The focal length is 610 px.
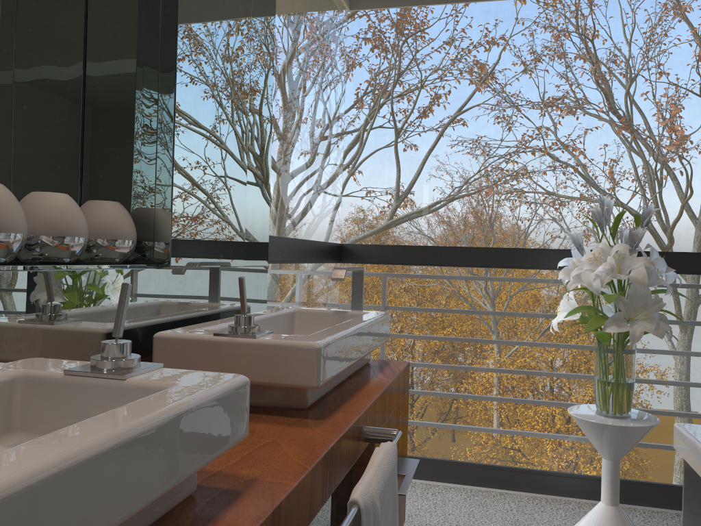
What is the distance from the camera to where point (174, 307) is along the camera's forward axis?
1393 mm

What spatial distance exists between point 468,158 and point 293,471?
14.1ft

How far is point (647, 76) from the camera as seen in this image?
4292 mm

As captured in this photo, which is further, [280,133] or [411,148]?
[411,148]

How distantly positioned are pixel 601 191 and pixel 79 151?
15.4m

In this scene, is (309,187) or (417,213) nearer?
(309,187)

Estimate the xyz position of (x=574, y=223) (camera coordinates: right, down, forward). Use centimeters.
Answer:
(159, -24, 432)

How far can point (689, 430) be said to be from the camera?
1.92 metres

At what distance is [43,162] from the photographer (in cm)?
128

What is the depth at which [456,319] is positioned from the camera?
2083 inches

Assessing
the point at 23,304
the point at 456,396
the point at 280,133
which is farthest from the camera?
the point at 280,133

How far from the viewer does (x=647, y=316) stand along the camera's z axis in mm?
2022

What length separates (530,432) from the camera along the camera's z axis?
239 inches

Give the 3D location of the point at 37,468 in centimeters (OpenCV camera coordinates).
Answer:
(-23, 16, 45)

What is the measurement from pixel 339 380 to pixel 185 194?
0.56 metres

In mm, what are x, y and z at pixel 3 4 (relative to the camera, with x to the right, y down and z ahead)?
(-668, -486, 1170)

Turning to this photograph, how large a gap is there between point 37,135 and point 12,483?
102cm

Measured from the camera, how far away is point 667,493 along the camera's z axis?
2.55 m

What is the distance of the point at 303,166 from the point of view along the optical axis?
13.8 m

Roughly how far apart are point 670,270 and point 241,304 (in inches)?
62.2

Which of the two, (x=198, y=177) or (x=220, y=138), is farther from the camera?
(x=220, y=138)

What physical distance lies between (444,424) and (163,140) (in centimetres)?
580

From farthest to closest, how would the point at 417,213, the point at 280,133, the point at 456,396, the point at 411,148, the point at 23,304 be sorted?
1. the point at 411,148
2. the point at 417,213
3. the point at 280,133
4. the point at 456,396
5. the point at 23,304
